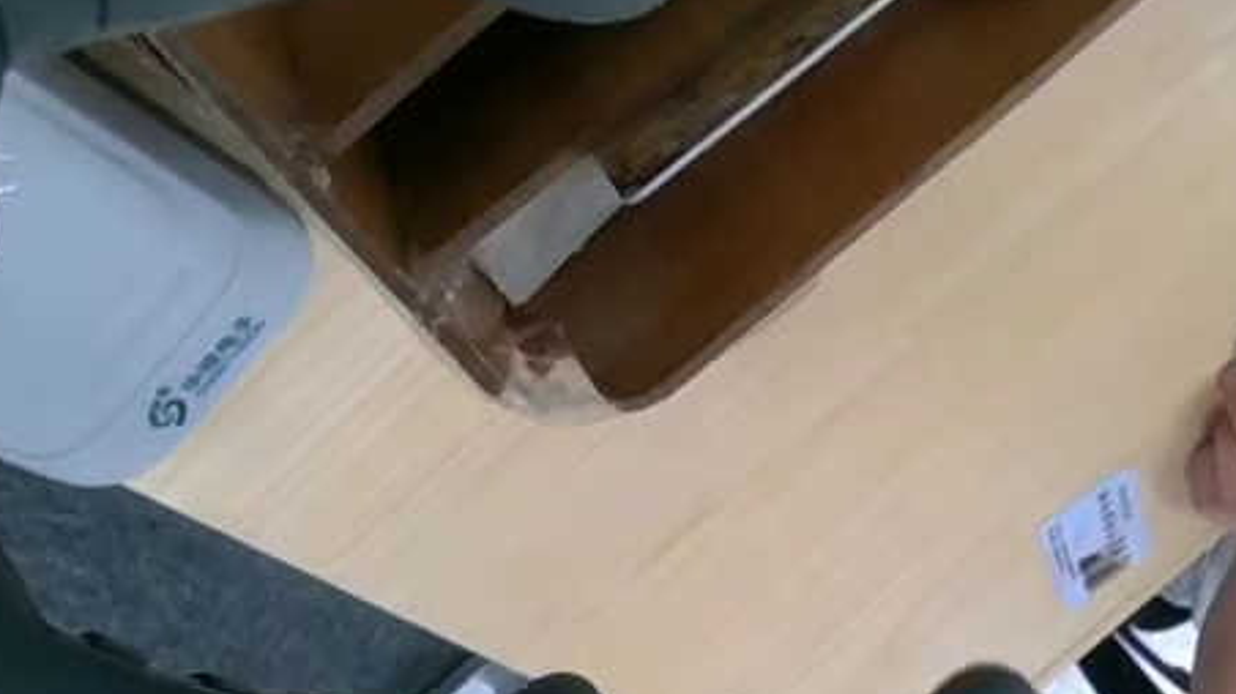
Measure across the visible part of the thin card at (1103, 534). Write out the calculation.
Actual span ≈ 5.4 cm
Edge pixels: (1055, 572), (1142, 506)
Span in pixels = sqrt((1142 - 1055)^2 + (572 - 506)^2) = 109 px
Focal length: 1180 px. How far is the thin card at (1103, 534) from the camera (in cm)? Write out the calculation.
Distance = focal length * actual span / span in pixels = 1180 * 5.4 / 109 = 58.5 cm
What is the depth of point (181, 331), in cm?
26.6
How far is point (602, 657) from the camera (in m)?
0.457
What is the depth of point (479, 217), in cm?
18.3
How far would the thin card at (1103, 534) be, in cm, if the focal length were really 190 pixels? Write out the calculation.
Distance = focal length * actual span / span in pixels = 190 * 5.4 / 109 = 9.4 cm
